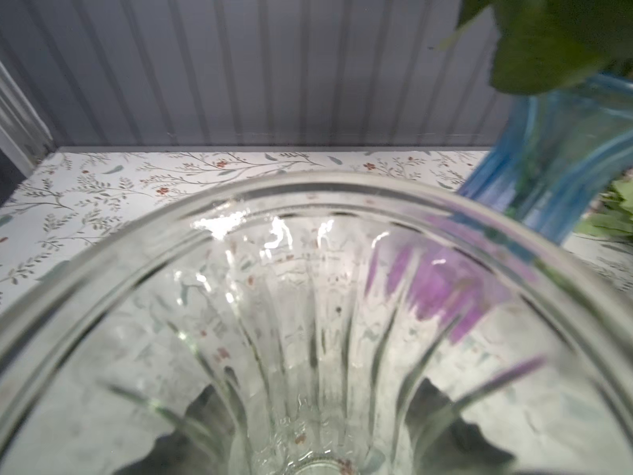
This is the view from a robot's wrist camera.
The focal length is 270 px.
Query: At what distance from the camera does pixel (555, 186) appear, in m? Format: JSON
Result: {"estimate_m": 0.162}
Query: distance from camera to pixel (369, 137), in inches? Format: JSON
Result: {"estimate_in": 19.7}
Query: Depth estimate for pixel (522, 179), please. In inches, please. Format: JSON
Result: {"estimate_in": 6.8}
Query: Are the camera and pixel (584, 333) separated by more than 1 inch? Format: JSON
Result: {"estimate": true}
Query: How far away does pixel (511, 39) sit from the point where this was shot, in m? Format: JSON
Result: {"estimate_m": 0.096}
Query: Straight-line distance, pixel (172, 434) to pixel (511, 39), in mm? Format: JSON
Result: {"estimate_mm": 174}
